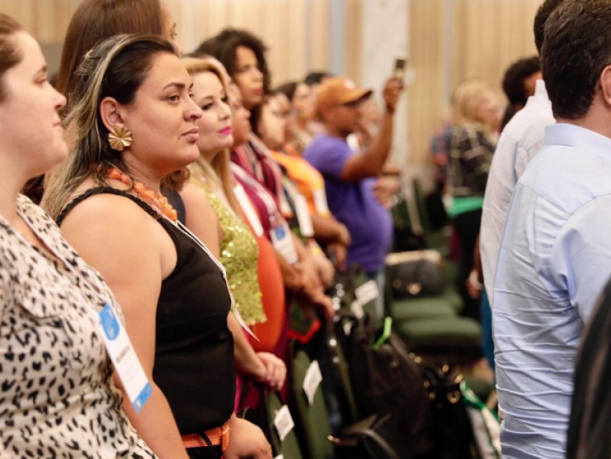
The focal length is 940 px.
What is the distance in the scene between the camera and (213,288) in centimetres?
182

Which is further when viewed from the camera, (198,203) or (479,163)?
(479,163)

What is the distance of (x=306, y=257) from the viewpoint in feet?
11.6

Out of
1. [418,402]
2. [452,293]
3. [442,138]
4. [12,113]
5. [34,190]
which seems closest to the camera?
[12,113]

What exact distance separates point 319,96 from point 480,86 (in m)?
2.00

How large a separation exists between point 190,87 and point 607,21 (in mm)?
851

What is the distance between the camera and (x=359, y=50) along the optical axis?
10381mm

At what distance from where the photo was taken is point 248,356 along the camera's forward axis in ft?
7.63

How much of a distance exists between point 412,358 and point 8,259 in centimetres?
241

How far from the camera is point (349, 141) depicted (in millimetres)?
6359

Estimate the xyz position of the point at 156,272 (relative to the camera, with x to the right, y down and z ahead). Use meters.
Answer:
(-0.27, 0.08, 1.71)

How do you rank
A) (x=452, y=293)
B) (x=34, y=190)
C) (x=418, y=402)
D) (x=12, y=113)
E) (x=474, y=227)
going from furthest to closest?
(x=452, y=293) > (x=474, y=227) > (x=418, y=402) > (x=34, y=190) > (x=12, y=113)

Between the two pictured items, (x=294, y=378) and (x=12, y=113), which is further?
(x=294, y=378)

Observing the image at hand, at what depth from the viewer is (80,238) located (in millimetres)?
1695

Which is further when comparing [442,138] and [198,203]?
[442,138]

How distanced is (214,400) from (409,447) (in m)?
1.56

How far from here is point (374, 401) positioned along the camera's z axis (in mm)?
3213

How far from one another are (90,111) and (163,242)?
32 centimetres

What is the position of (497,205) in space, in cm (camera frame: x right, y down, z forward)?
(52, -7, 253)

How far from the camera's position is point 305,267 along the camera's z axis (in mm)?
3383

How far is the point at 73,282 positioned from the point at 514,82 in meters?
2.55

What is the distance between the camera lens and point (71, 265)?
146 cm

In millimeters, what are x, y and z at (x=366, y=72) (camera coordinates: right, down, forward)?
(571, -1479, 8813)
